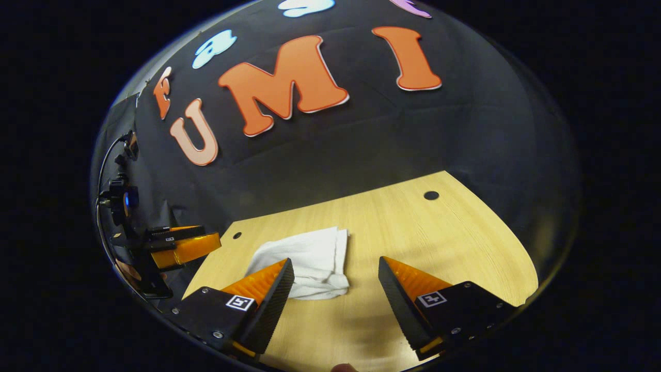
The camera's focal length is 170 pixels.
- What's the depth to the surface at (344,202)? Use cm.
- 68.8 centimetres
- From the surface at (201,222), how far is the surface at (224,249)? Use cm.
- 31.8 centimetres
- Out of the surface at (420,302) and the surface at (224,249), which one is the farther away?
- The surface at (224,249)
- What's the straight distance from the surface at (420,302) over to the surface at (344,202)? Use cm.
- 62.6 centimetres
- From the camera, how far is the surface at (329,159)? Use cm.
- 60.5 centimetres
